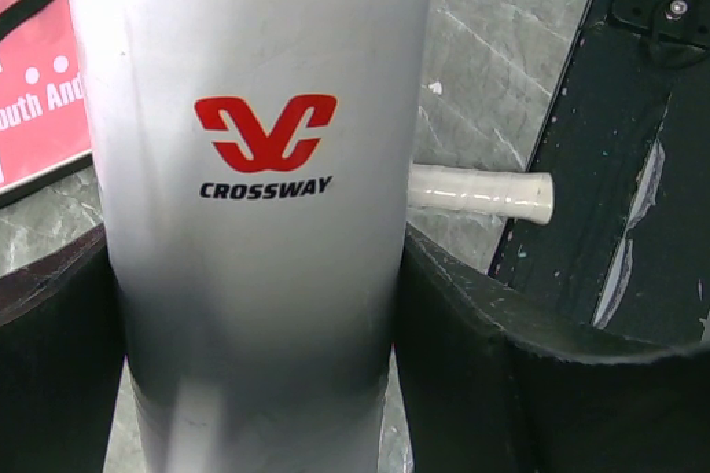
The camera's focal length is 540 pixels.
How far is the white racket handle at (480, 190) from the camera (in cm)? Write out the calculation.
True size ≈ 2.5 cm
Edges: (479, 212), (482, 171)
Apparent size = √((482 − 479)² + (212 − 171)²) = 41 px
Depth = focal length × true size ÷ apparent size = 540 × 2.5 ÷ 41 = 32.9 cm
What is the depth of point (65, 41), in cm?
38.0
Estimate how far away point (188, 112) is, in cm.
7.7
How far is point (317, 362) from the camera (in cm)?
10.1
